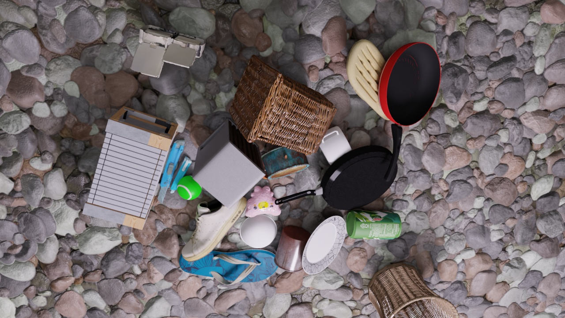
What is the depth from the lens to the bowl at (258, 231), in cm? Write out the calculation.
Opposite edges: (239, 231), (277, 231)
True size across the line of sight ≈ 10.9 cm
Size in the image = 277 − 239 = 38 px
Focal length ≈ 410 px
Distance from the camera = focal length × true size / size in the image = 410 × 10.9 / 38 = 117.6 cm
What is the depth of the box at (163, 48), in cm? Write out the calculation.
Opposite edges: (139, 38), (202, 55)
True size across the line of sight ≈ 14.8 cm
Size in the image = √((202 − 139)² + (55 − 38)²) = 65 px
Distance from the camera = focal length × true size / size in the image = 410 × 14.8 / 65 = 93.4 cm
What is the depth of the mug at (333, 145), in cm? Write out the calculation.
Opposite edges: (327, 130), (343, 155)
True size across the line of sight ≈ 7.7 cm
Size in the image = √((343 − 327)² + (155 − 130)²) = 30 px
Distance from the camera = focal length × true size / size in the image = 410 × 7.7 / 30 = 105.2 cm
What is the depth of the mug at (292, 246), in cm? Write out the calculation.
Opposite edges: (296, 226), (286, 270)
True size across the line of sight ≈ 13.4 cm
Size in the image = √((296 − 286)² + (270 − 226)²) = 45 px
Distance from the camera = focal length × true size / size in the image = 410 × 13.4 / 45 = 122.1 cm
